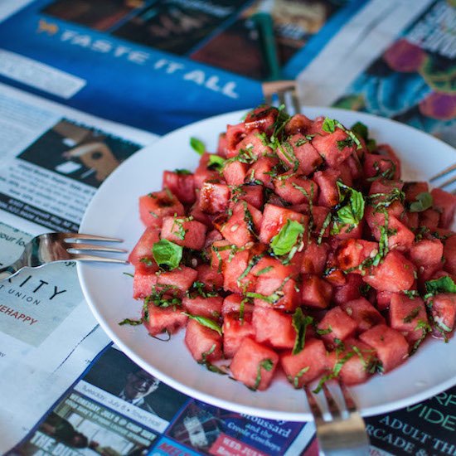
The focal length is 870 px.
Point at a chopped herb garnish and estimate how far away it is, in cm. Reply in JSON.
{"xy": [348, 208], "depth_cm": 51.0}
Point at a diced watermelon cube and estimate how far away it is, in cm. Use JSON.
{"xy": [254, 364], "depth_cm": 47.2}
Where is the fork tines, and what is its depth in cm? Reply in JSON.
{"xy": [84, 247], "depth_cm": 55.1}
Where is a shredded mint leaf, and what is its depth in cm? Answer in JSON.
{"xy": [300, 329], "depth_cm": 47.5}
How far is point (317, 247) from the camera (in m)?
0.50
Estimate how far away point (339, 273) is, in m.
0.50
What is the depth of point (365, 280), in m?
0.51
